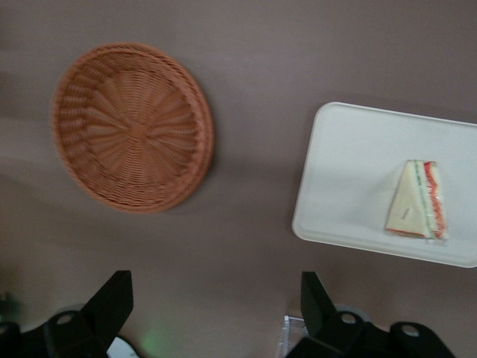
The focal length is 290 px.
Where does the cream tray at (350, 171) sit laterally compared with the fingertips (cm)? Right 21.9 centimeters
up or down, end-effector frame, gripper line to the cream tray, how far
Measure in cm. Up 1.0 centimeters
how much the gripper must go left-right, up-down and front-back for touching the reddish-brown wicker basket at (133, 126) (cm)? Left 18.6 centimeters, up 9.4 centimeters, forward 39.6 centimeters
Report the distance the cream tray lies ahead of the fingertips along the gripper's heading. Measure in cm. ~37.8 centimeters
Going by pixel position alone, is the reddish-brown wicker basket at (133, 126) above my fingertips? Yes
